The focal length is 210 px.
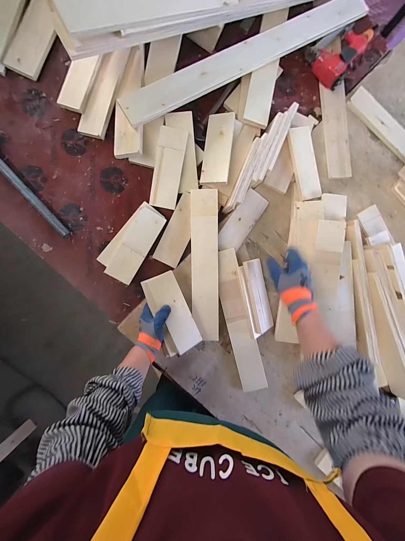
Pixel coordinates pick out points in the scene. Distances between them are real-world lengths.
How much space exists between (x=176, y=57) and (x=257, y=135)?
28.1 centimetres

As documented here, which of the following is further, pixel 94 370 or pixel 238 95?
pixel 94 370

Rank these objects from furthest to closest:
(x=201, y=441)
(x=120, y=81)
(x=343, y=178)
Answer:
1. (x=343, y=178)
2. (x=120, y=81)
3. (x=201, y=441)

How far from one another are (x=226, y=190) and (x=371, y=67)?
67.6 centimetres

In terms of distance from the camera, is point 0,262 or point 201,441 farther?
point 0,262

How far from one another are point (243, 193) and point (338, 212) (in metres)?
0.296

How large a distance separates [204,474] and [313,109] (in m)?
0.908

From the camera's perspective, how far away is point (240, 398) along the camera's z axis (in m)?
0.625

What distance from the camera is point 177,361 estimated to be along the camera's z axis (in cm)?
59.9

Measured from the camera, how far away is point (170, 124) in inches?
21.55

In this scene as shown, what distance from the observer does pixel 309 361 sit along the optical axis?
37.8 centimetres

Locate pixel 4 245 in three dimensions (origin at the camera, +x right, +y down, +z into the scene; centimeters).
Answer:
(-106.8, -13.5, 115.7)

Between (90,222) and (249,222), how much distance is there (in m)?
0.433

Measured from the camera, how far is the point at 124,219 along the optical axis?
576 millimetres

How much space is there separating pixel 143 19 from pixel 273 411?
3.291ft

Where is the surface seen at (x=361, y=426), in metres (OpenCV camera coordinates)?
(0.216, 0.213, 0.292)

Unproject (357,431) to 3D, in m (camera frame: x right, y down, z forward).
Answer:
(0.211, 0.219, 0.291)

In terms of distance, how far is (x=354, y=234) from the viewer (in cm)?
59.4

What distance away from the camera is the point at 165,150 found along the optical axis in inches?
21.59

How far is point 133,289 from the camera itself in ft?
1.935

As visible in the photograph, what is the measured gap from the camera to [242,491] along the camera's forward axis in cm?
21.2

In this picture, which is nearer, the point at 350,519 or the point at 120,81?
the point at 350,519

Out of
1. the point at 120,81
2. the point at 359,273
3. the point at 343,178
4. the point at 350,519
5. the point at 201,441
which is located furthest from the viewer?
the point at 343,178
